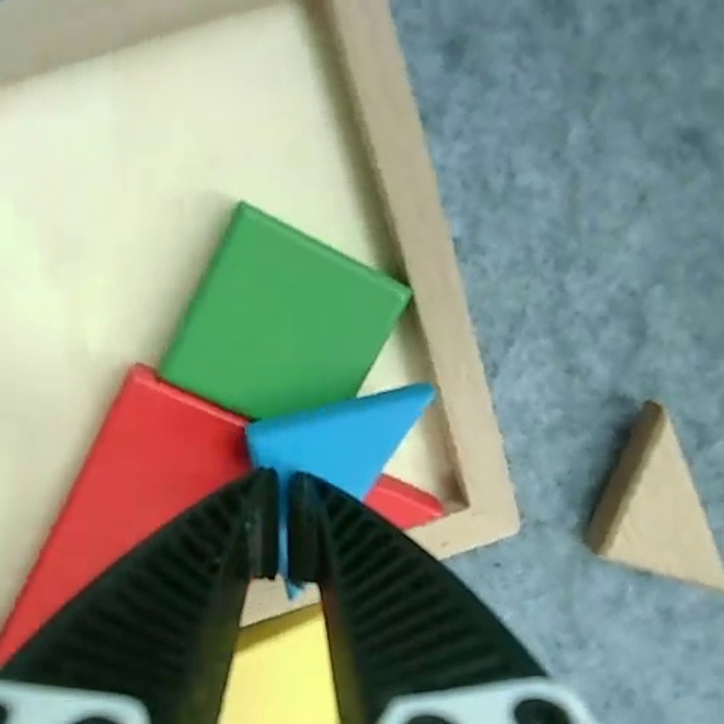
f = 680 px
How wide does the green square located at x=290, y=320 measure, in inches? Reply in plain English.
In reality, the green square located at x=290, y=320 is 1.3 in wide.
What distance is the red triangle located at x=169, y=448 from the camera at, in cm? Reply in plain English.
The camera sees the red triangle located at x=169, y=448 at a depth of 12.5 cm.
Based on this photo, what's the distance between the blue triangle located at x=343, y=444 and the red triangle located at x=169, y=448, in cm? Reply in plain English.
Between the blue triangle located at x=343, y=444 and the red triangle located at x=169, y=448, the distance is 3.2 cm.
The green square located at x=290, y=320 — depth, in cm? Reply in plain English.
From where the picture was taken, the green square located at x=290, y=320 is about 12.2 cm away.
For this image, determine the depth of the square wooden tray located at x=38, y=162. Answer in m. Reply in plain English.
From where the picture was taken, the square wooden tray located at x=38, y=162 is about 0.119 m away.
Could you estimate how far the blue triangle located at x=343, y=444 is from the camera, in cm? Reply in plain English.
The camera is separated from the blue triangle located at x=343, y=444 by 12.1 cm.
